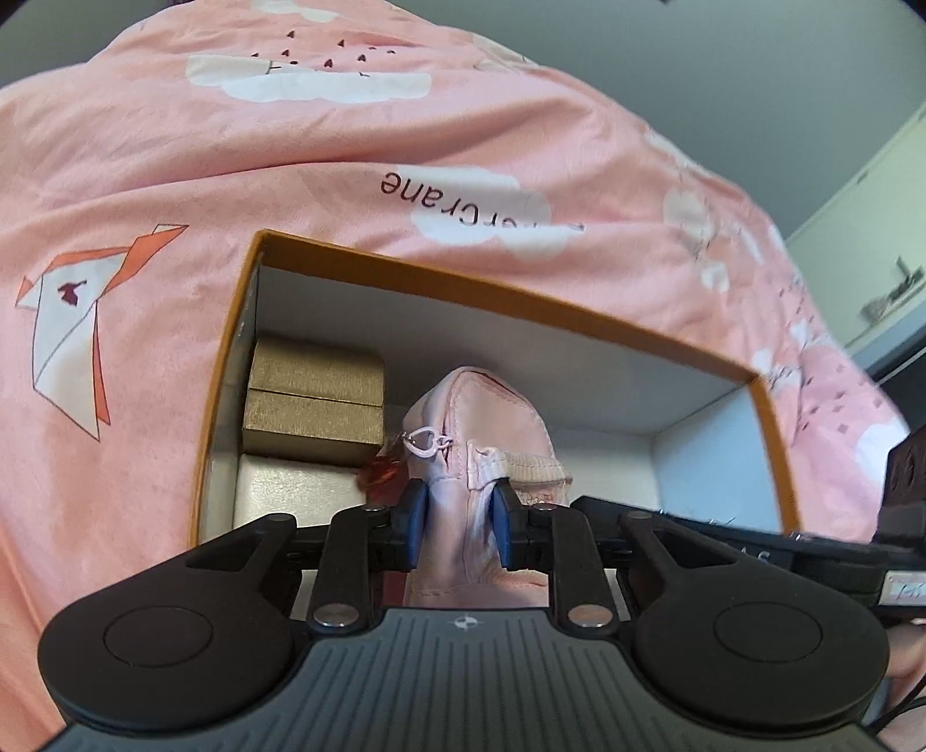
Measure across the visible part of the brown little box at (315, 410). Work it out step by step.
Real size ≈ 5.0 cm
Edges: (308, 462), (324, 347)
Size in pixels = √((324 − 308)² + (462 − 347)²) = 116 px
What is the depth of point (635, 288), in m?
0.356
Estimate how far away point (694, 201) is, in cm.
50.9
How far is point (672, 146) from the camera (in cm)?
89.8
